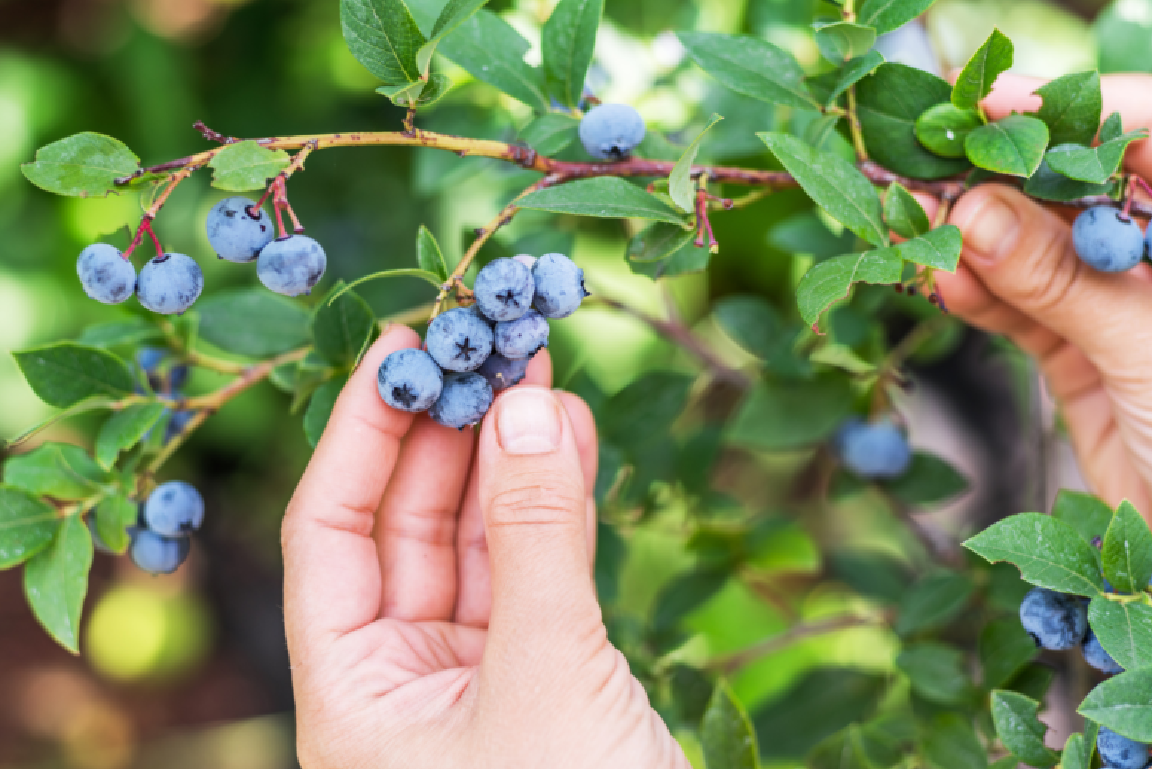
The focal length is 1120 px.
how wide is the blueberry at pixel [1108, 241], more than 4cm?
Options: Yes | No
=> No
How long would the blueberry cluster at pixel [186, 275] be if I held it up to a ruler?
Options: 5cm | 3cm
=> 5cm
